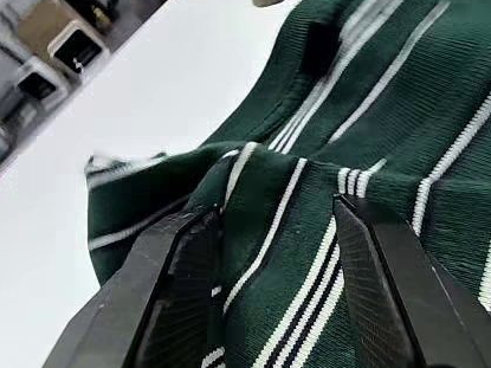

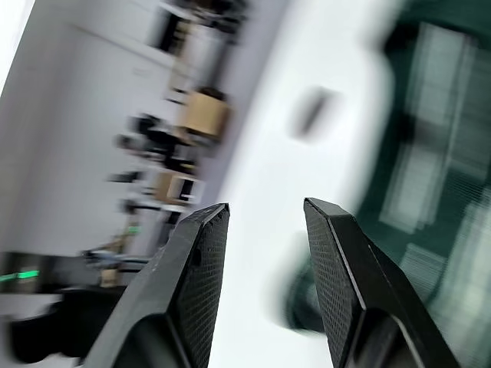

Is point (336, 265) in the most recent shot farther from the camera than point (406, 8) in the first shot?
No
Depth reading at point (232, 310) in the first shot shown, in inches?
4.4 in
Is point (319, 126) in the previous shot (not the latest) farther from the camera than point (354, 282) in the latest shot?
Yes
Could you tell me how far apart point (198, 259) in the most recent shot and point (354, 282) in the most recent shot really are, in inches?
1.6 in
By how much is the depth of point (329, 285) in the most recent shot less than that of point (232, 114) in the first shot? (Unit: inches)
4.9 in
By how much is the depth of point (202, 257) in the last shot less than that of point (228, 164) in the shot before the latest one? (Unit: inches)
2.5 in
